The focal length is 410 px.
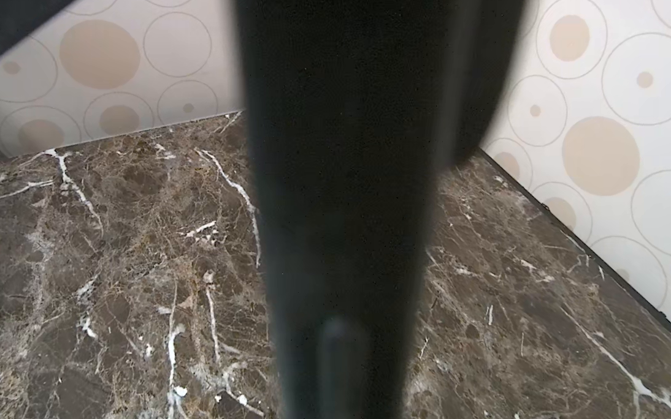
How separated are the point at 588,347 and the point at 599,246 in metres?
0.180

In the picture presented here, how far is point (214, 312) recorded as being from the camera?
1.510ft

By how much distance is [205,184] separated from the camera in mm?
585

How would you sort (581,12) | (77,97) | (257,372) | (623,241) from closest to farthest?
1. (257,372)
2. (581,12)
3. (623,241)
4. (77,97)

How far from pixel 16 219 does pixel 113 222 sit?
11.3 centimetres

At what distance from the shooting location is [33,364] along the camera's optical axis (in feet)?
1.347

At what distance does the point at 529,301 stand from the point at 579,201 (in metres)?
0.196

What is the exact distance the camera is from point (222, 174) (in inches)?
23.66

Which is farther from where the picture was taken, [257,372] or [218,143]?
[218,143]

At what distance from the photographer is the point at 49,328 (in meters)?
0.435

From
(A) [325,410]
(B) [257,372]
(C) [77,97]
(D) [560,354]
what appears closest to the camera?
(A) [325,410]

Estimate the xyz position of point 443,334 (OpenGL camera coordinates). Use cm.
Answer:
(12.0, -12.8, -46.8)

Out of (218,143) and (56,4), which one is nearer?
(56,4)

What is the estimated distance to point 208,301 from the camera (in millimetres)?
468

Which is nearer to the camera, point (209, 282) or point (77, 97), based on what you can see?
point (209, 282)

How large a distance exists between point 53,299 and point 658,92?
71.8 cm

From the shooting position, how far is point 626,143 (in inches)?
20.53

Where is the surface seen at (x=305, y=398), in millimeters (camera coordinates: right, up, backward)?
(-4, -21, -53)

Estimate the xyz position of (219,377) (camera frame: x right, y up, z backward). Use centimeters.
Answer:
(-11.1, -14.9, -41.8)

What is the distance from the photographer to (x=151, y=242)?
1.680 feet

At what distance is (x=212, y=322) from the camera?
453mm

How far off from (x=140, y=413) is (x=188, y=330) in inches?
3.10

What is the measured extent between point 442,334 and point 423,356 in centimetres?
3.5
